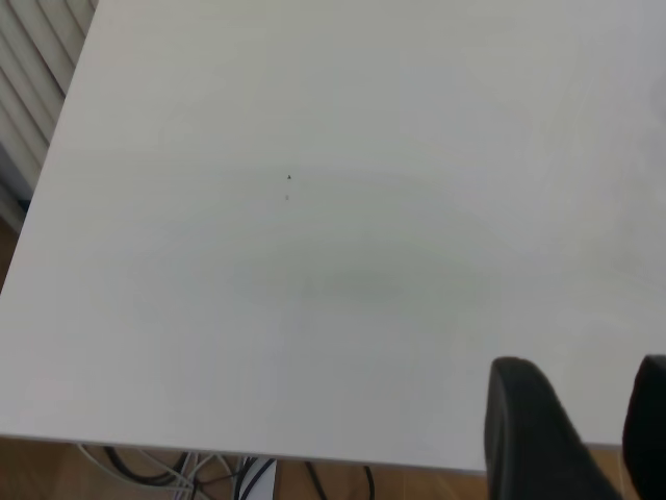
<question>What's the range from the camera to the spot at pixel 453,398? Tell me briefly.</question>
<answer>It's roughly 17.9 in from the lens.</answer>
<question>So how far away from us is the spot at pixel 438,238 in this picture? Tell me briefly.</question>
<answer>20.3 in.</answer>
<question>The spot at pixel 382,269 — depth? Tell me briefly.</question>
<answer>19.8 in from the camera.</answer>
<question>From the spot at pixel 548,268, how far is the spot at pixel 382,269? Tell me briefly.</question>
<answer>Straight line: 5.1 in.</answer>
<question>Does the gap between the lens and the spot at pixel 505,171 exceed 30 in? True or false?</question>
<answer>false</answer>
